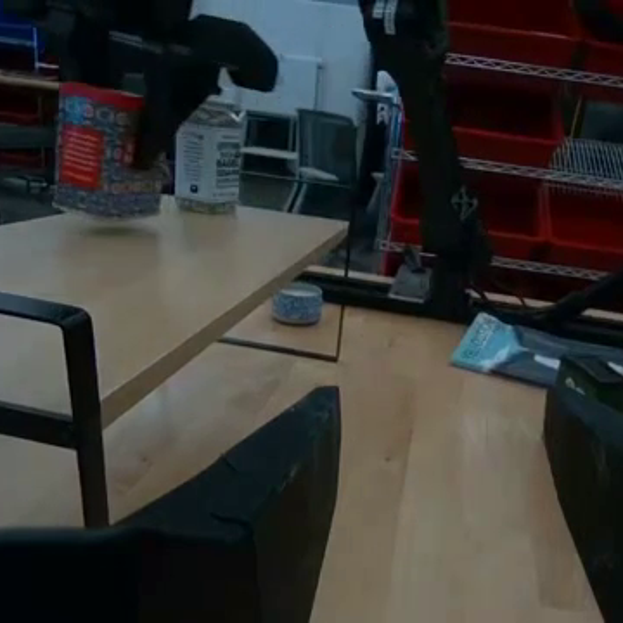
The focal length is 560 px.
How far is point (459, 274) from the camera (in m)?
0.740
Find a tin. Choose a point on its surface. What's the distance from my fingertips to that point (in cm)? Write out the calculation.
Where the fingertips would meet: pixel (447, 415), depth ≈ 11.0 cm
Tin: pixel (97, 147), depth ≈ 35.1 cm
Ahead = object depth - fingertip depth = 35.1 - 11.0 = 24.1 cm
Right of the fingertips ≈ -19.8 cm
Down from the fingertips ≈ -12.6 cm
Straight-line distance = √(ahead² + right² + down²) = √(24.1² + (-19.8)² + (-12.6)²) = 33.6 cm
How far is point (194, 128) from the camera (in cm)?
46.6
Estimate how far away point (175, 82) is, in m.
0.364
